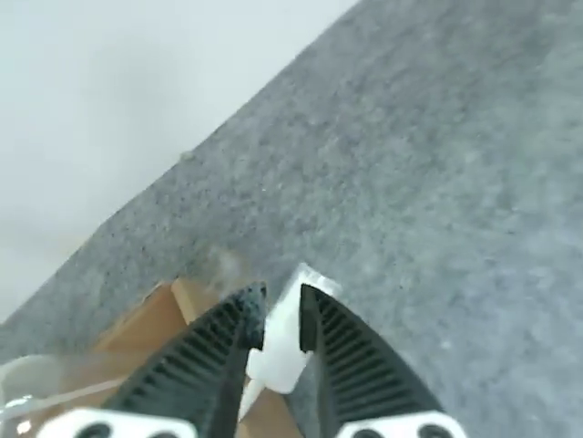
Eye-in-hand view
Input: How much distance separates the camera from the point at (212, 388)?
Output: It's roughly 3.3 inches from the lens.
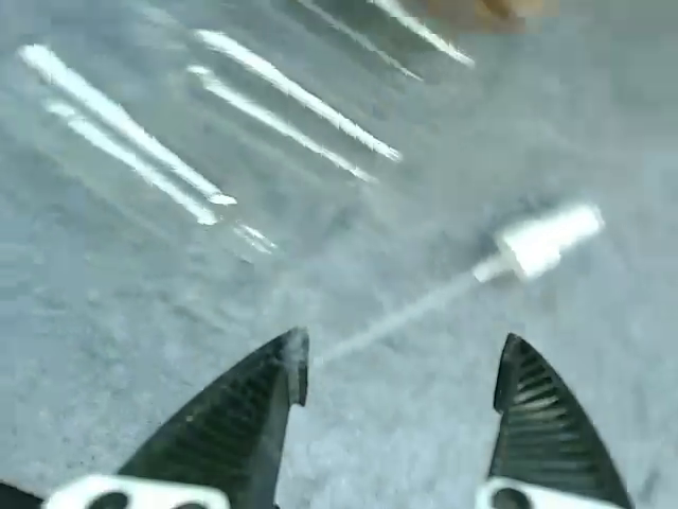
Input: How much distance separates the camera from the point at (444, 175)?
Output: It's roughly 8.4 inches from the lens.
